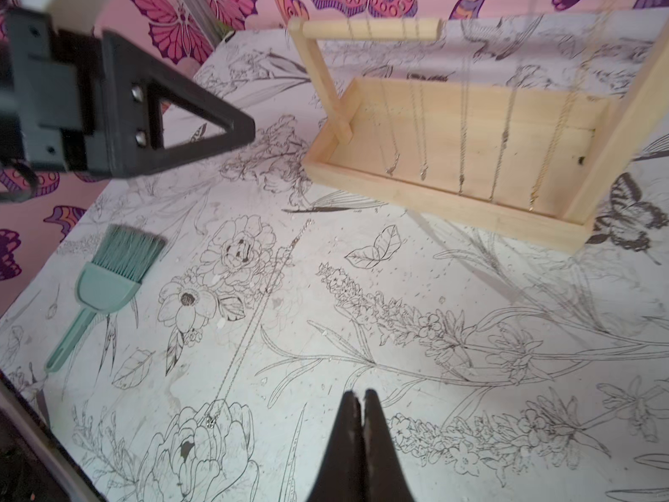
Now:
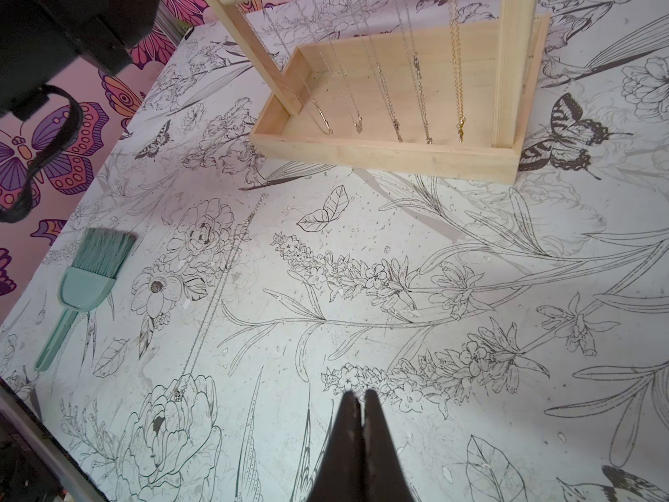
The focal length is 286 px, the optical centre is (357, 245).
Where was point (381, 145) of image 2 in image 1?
[445, 197]
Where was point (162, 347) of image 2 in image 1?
[193, 365]
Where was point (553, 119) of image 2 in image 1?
[613, 196]
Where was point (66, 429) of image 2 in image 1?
[78, 440]
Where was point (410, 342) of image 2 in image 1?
[466, 401]
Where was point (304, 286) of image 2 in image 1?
[353, 324]
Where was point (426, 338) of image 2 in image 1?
[482, 399]
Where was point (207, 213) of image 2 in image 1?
[246, 229]
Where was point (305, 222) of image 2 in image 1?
[354, 257]
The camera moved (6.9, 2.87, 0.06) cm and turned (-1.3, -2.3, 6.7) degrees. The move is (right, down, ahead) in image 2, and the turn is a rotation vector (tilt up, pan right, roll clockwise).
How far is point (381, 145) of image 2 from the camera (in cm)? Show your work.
Match in image 1: (445, 197)
Lens distortion: small, but non-square pixels can throw off triangulation
Depth by eye ≈ 27.8 cm
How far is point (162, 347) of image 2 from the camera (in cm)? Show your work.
Match in image 1: (193, 365)
Lens distortion: small, but non-square pixels can throw off triangulation
Depth by eye ≈ 32.7 cm
